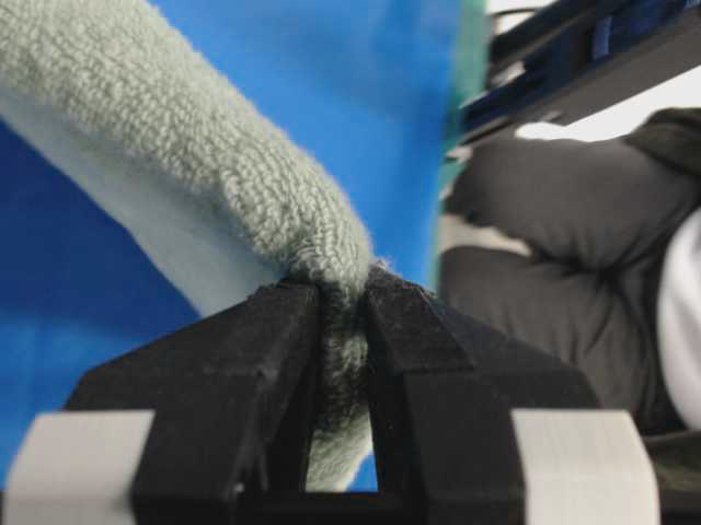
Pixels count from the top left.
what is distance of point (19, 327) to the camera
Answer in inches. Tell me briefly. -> The depth is 14.3 inches.
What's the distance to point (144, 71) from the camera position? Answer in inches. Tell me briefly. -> The depth is 6.4 inches.
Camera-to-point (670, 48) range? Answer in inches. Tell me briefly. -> About 11.1 inches from the camera.
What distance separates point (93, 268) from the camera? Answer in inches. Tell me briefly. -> I'd estimate 14.9 inches.
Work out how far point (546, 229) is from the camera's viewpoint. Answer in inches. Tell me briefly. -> That's 33.9 inches.
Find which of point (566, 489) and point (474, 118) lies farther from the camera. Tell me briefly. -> Farther: point (474, 118)
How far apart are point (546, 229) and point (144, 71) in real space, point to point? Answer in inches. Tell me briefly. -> They're about 30.0 inches apart.
